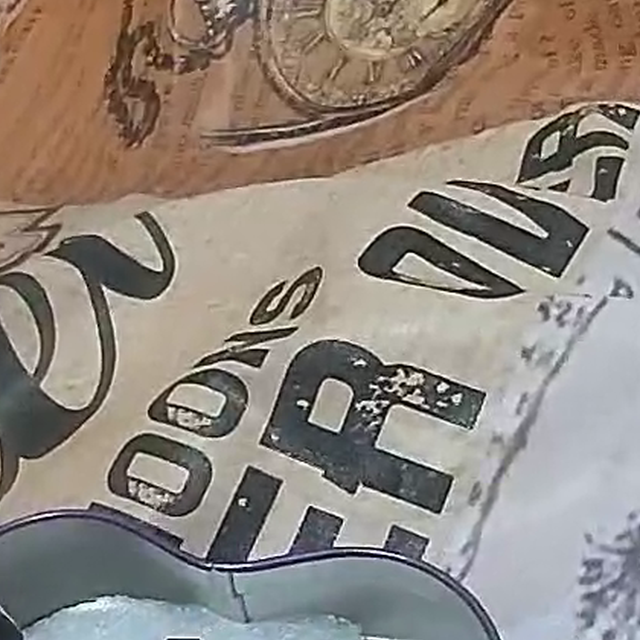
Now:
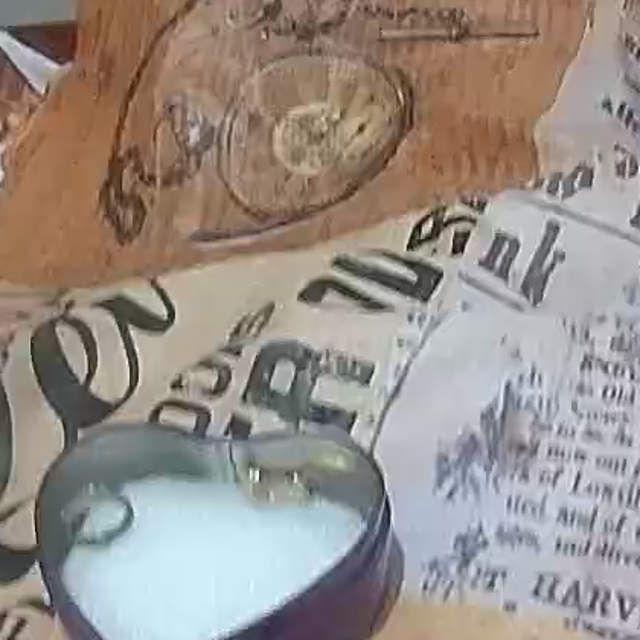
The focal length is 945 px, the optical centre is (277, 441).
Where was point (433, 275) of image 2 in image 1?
[570, 230]
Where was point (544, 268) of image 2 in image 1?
out of view
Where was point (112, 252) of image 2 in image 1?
[116, 156]
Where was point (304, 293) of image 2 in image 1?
[368, 253]
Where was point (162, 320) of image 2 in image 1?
[155, 280]
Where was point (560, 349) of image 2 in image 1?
out of view
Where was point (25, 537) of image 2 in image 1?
out of view
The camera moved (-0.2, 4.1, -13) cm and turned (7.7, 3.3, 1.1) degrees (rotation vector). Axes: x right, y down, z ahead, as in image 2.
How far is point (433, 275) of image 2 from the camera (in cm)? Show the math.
In image 1: (570, 230)
Lens distortion: too large to triangulate
Depth by eye ≈ 36.2 cm
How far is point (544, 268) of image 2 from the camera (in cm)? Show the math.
In image 1: out of view, so can't triangulate
Depth by eye ≈ 38.4 cm
